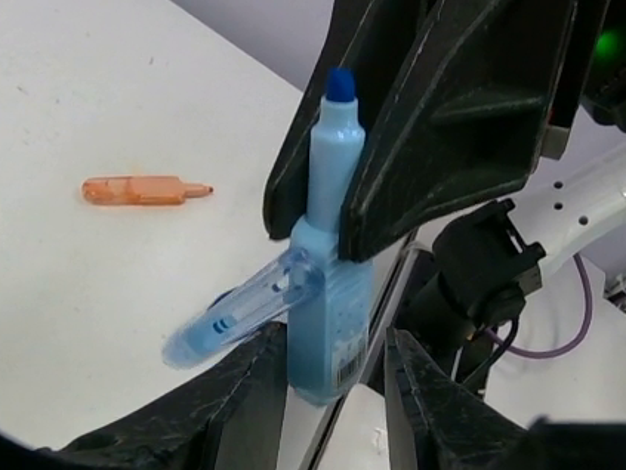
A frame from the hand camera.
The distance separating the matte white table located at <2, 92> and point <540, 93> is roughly 50.0 cm.
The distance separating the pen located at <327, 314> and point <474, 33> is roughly 6.7 cm.
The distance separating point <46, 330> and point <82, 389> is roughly 4.9 cm.
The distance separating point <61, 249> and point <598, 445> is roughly 46.3 cm.
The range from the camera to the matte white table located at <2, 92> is 52.4 cm.
